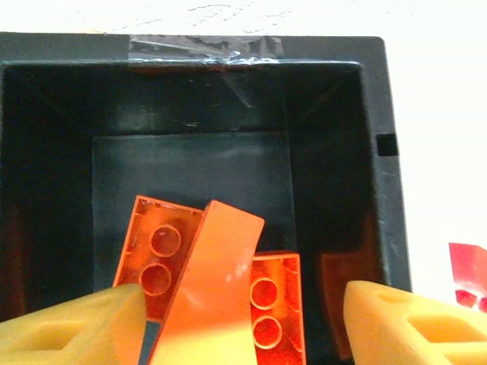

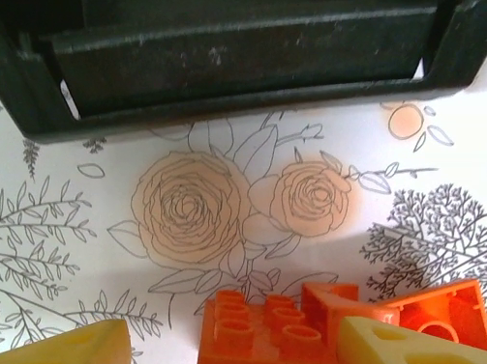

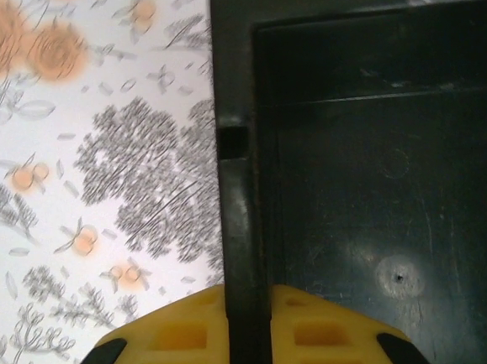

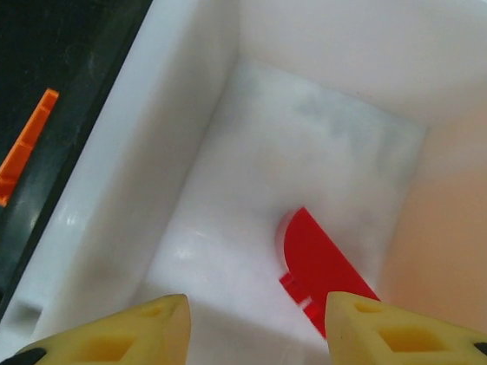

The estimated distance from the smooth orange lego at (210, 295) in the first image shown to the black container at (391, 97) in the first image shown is 8 centimetres.
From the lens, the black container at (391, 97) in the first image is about 10 centimetres away.
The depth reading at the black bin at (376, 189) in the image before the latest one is 14 centimetres.
